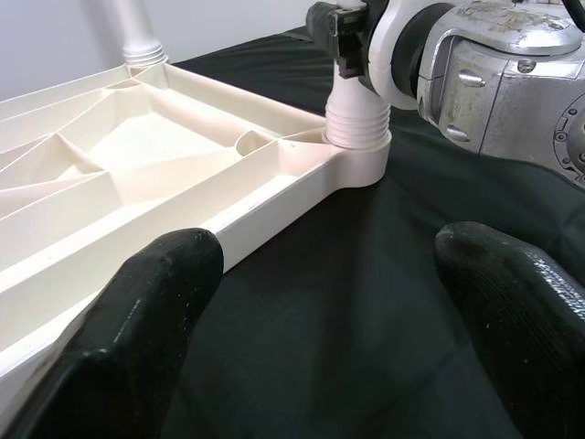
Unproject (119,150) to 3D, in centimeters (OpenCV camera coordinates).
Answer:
(-16.0, -6.2, 33.6)

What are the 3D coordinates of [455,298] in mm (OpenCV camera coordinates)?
(39, 19, 89)

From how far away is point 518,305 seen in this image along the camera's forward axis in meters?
0.067

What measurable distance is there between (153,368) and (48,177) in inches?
11.28

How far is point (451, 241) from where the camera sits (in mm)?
89

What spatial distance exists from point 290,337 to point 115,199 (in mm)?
163

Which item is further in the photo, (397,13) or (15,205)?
(15,205)

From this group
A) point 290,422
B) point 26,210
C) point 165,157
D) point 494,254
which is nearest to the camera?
point 494,254

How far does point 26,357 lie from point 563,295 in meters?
0.182

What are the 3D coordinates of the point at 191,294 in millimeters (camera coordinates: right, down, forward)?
(-22, 16, 80)

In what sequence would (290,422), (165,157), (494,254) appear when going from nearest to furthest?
(494,254) → (290,422) → (165,157)

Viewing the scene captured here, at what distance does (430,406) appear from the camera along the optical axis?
153 mm

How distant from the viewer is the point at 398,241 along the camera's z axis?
22.8 cm

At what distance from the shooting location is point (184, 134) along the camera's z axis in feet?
1.139

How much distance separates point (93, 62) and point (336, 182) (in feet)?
1.359

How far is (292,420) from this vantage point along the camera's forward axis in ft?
0.504

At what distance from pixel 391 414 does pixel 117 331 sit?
130mm

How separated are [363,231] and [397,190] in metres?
0.051

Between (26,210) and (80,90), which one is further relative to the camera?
(80,90)

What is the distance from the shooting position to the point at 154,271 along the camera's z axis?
70 mm

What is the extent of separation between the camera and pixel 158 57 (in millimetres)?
459

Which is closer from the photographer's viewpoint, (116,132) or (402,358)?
(402,358)

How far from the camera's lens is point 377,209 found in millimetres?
253
